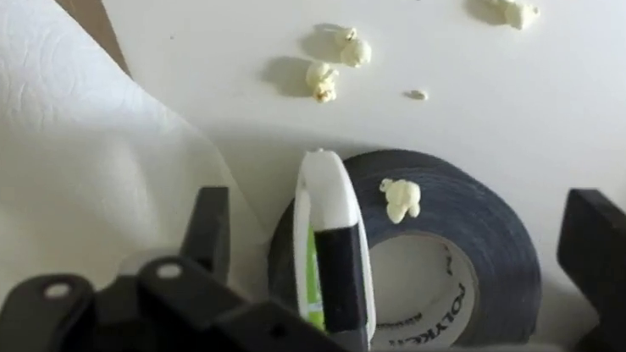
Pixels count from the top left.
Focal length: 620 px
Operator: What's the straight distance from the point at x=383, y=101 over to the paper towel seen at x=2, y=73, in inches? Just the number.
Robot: 8.4
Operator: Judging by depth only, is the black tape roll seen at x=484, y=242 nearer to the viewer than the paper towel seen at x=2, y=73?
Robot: No
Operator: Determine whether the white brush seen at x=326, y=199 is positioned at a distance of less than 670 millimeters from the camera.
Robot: Yes
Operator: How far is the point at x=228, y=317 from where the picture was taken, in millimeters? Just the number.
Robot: 95
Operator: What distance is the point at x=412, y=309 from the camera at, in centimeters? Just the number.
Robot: 40.8
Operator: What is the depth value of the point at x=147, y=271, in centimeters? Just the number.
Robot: 11.4
